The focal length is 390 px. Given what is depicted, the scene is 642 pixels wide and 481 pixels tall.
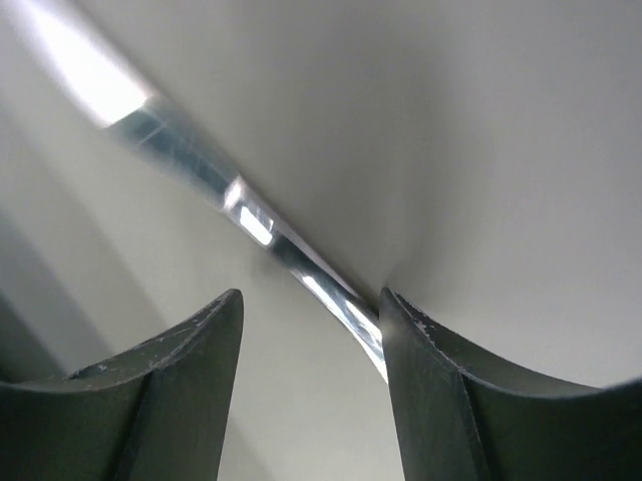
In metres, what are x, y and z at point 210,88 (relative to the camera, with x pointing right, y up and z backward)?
(-0.038, 0.053, -0.134)

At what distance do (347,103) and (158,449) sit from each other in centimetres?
10.6

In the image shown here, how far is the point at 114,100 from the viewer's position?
143mm

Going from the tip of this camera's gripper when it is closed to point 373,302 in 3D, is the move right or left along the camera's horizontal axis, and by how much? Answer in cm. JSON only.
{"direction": "right", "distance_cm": 2.4}

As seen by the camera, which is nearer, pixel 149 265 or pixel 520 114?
pixel 520 114

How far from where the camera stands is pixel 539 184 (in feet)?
0.402

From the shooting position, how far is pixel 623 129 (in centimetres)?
11.2

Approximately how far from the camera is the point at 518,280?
0.136m

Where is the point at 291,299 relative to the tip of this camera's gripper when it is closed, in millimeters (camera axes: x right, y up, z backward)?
(-8, -2, -11)

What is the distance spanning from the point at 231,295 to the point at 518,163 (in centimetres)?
10.2

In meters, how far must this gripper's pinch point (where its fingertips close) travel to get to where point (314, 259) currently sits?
0.014

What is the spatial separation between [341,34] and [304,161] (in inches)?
1.62

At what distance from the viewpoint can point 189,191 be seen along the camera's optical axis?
0.496 ft

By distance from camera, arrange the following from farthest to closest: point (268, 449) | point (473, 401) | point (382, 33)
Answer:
point (268, 449)
point (382, 33)
point (473, 401)

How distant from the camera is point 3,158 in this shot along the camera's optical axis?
16.5cm

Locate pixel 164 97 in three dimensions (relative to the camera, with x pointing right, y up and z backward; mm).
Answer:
(-56, 52, -139)

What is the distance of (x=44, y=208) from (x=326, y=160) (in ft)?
0.425

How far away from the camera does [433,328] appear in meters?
0.104

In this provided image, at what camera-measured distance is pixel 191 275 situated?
167 mm

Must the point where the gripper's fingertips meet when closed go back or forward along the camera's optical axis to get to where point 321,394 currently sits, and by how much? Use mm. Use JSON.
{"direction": "forward", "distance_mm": 28}

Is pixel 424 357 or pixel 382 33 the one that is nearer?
pixel 424 357

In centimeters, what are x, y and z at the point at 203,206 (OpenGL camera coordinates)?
(-4.6, 1.4, -15.2)

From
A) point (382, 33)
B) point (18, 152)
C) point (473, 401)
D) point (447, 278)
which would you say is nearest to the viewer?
point (473, 401)

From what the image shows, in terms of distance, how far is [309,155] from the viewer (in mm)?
135

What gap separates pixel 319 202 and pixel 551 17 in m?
0.086

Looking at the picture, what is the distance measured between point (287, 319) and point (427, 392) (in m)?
0.087

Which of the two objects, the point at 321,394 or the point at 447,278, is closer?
the point at 447,278
